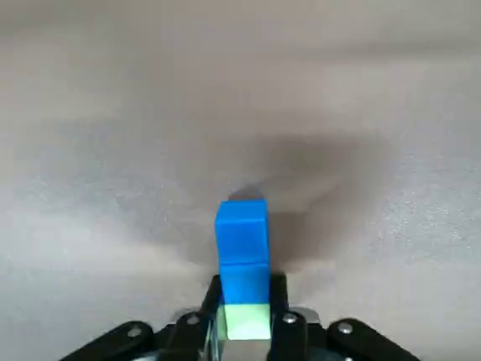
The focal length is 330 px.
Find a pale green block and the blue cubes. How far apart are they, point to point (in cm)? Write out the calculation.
Pale green block: at (248, 321), depth ~ 13.2 cm
Blue cubes: at (243, 242), depth ~ 12.2 cm
Offset across the image ~ 3.4 cm
Depth offset = 13.2 - 12.2 = 1.0 cm
Straight-line distance = sqrt(offset across the image**2 + depth offset**2) = sqrt(3.4**2 + 1.0**2) = 3.5 cm
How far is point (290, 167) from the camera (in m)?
0.136
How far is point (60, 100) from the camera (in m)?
0.138
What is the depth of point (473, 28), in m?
0.112
